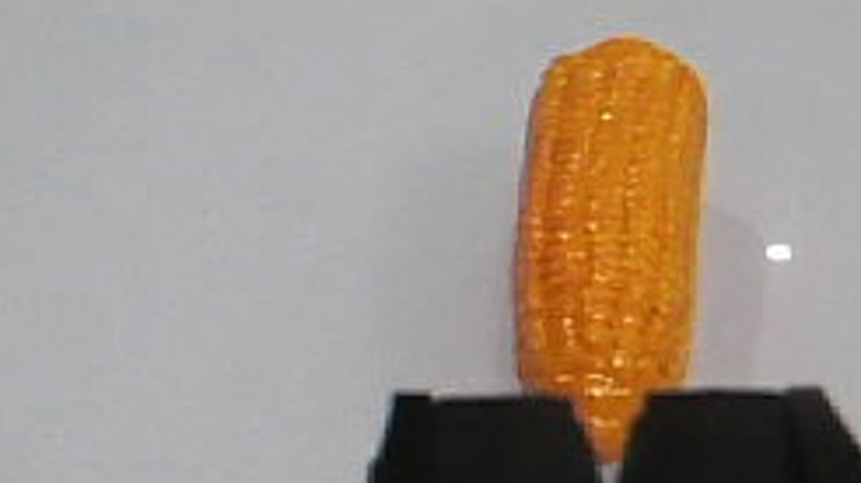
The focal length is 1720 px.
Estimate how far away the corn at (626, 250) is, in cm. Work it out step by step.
Physical size ≈ 3.9 cm
Endpoints: (520, 244), (695, 254)
Size in pixels = √((695 − 520)² + (254 − 244)²) = 175 px
Depth = focal length × physical size / size in pixels = 1720 × 3.9 / 175 = 38.3 cm
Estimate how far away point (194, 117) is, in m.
0.516
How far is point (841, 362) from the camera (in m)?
0.399
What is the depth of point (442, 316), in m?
0.423
